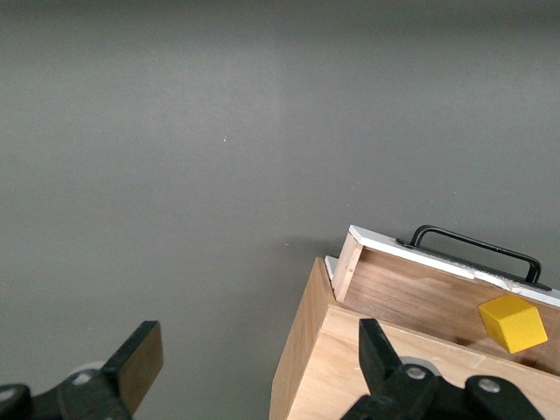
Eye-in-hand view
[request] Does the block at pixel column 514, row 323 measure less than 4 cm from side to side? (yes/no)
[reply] no
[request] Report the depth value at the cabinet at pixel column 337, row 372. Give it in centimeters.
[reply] Looks like 39.5 cm.
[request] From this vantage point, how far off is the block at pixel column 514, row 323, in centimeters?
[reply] I'd estimate 40.8 cm.
